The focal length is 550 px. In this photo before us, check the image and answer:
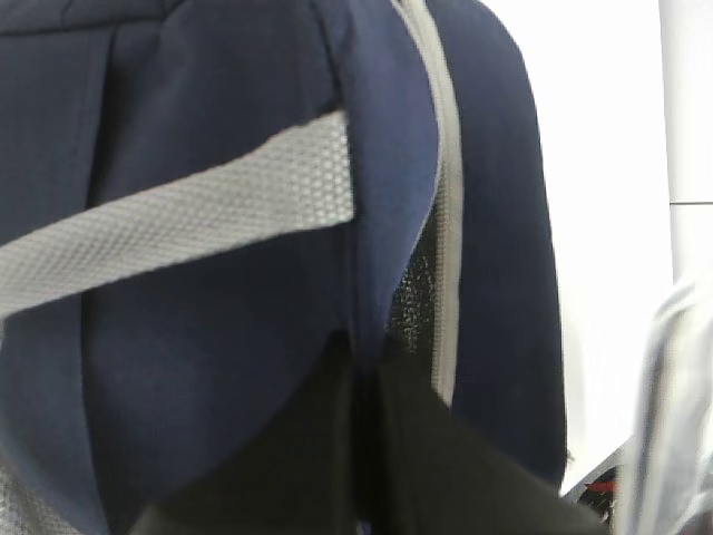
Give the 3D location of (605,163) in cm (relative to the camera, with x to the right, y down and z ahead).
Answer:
(27.8, -9.6, 61.6)

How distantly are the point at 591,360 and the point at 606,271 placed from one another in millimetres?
102

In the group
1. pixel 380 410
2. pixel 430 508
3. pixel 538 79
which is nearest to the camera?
pixel 430 508

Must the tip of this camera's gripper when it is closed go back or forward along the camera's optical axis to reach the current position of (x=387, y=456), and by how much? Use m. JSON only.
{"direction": "back", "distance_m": 0.045}

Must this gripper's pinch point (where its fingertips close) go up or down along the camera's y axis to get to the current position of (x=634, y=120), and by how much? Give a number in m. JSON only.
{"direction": "up", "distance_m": 0.184}

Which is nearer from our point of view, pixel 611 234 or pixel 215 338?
pixel 215 338

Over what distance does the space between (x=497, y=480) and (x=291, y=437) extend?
0.091ft

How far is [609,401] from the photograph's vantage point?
634 mm

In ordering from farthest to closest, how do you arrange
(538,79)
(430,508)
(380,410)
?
1. (538,79)
2. (380,410)
3. (430,508)

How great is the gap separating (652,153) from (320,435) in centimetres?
72.9

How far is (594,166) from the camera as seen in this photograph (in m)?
0.601

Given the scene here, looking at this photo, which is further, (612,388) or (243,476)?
(612,388)

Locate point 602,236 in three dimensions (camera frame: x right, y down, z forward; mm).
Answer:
(274, -14, 614)

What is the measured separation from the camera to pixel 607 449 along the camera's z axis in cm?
63.3

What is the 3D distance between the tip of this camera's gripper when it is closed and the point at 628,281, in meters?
0.625

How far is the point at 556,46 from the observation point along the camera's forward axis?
54.9cm

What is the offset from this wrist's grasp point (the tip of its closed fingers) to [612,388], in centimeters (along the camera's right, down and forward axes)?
(29.2, 12.9, 51.6)

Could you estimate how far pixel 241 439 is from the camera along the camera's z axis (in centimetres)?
11.7

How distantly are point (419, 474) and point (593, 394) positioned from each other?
2.014 feet

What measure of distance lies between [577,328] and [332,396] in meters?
0.556

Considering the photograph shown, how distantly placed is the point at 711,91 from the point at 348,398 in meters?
0.798

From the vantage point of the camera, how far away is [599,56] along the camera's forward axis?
0.602m

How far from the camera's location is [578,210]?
1.914 feet

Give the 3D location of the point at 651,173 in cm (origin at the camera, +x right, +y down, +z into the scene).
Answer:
(36.5, -9.4, 68.6)

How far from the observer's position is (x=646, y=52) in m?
0.671

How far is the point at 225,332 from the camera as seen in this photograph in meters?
0.114
